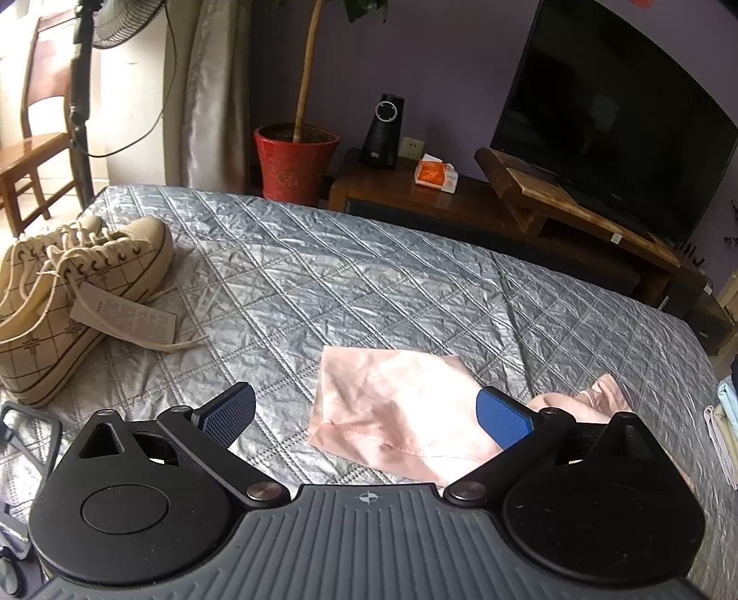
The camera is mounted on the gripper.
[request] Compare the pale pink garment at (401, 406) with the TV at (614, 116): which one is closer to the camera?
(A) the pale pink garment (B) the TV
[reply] (A) the pale pink garment
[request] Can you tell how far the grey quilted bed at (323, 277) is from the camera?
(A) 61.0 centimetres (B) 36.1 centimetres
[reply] (B) 36.1 centimetres
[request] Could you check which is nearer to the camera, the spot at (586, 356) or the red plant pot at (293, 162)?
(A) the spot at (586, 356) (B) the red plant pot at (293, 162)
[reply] (A) the spot at (586, 356)
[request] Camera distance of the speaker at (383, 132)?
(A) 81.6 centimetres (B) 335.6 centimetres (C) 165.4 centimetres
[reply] (A) 81.6 centimetres
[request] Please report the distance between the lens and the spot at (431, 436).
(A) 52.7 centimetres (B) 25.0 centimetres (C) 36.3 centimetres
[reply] (B) 25.0 centimetres
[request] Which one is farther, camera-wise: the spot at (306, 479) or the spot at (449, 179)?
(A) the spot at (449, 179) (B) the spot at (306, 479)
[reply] (A) the spot at (449, 179)
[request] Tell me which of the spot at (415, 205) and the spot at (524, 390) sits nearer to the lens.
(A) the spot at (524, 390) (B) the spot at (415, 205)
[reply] (A) the spot at (524, 390)
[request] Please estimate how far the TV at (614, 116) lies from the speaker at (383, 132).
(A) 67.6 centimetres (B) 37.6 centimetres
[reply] (A) 67.6 centimetres
